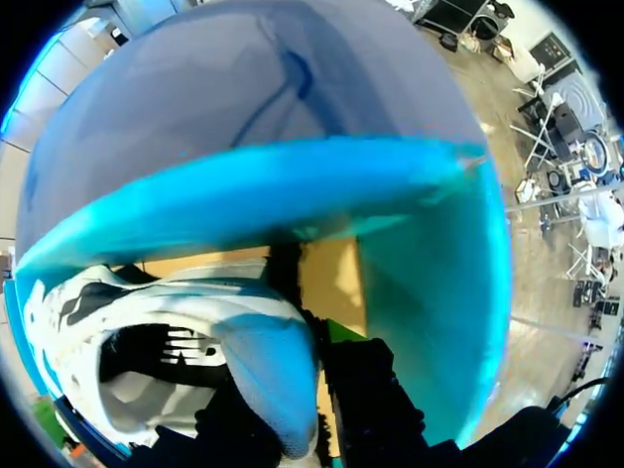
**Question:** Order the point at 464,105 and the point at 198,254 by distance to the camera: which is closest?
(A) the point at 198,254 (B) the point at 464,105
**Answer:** (A) the point at 198,254

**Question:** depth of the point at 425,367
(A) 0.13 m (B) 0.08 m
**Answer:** (B) 0.08 m

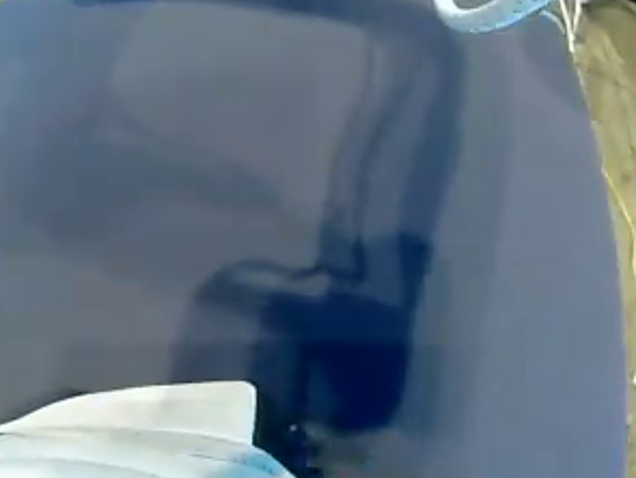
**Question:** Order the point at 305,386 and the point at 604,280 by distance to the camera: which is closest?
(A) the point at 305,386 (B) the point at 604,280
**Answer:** (A) the point at 305,386

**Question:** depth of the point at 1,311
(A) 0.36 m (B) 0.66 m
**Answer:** (A) 0.36 m

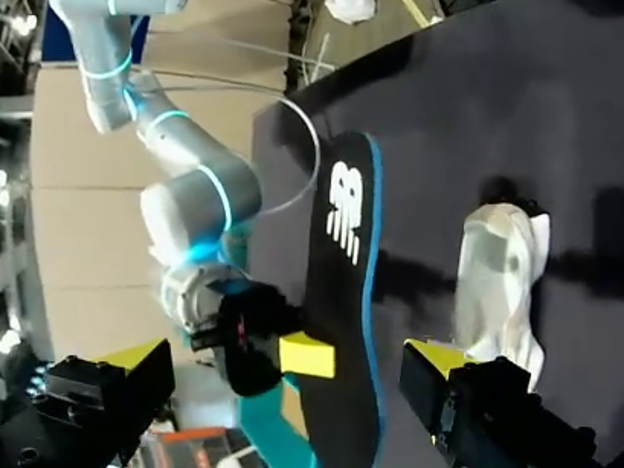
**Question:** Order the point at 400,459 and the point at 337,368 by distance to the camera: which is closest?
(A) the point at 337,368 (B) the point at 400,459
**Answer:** (A) the point at 337,368

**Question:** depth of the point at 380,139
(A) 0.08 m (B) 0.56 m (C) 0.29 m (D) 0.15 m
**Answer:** (B) 0.56 m

